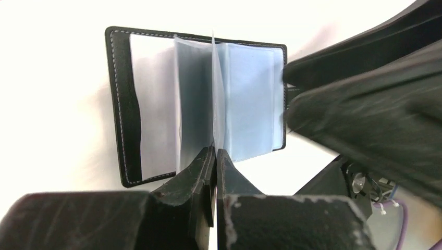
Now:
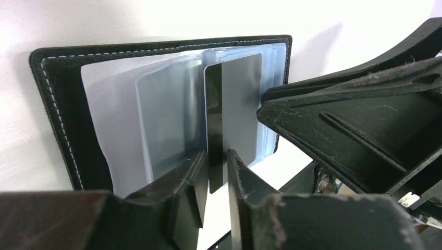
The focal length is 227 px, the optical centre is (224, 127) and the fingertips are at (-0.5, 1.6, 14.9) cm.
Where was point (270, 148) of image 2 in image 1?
[278, 143]
